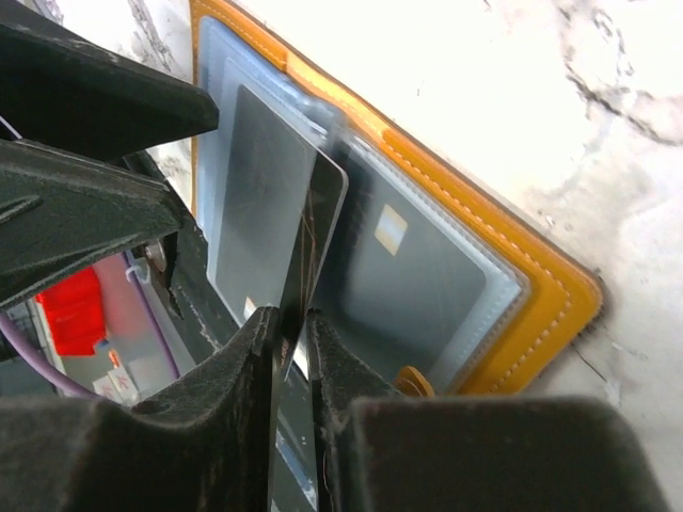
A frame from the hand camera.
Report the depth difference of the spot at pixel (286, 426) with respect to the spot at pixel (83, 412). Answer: 20.1cm
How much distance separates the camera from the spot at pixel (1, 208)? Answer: 11.5cm
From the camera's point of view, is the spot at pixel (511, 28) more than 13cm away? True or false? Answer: false
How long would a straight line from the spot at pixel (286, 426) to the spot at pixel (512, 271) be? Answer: 17.5cm
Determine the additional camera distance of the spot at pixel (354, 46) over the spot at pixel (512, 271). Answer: 2.3cm
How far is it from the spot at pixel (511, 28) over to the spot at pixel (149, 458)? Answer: 8.7cm
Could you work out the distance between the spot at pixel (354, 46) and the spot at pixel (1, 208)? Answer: 10.1cm
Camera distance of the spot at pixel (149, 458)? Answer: 4.2cm
